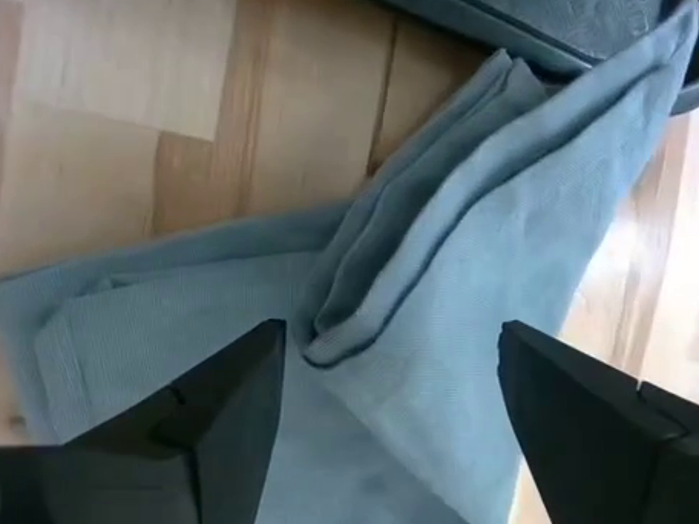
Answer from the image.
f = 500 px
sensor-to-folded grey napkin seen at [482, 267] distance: 12.9 cm
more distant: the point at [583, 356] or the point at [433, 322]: The point at [433, 322]
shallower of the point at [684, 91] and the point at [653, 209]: The point at [684, 91]
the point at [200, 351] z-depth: 12.7 cm
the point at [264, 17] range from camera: 13.1 cm
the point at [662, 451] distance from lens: 6.0 cm
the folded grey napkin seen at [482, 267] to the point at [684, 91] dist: 10.6 cm
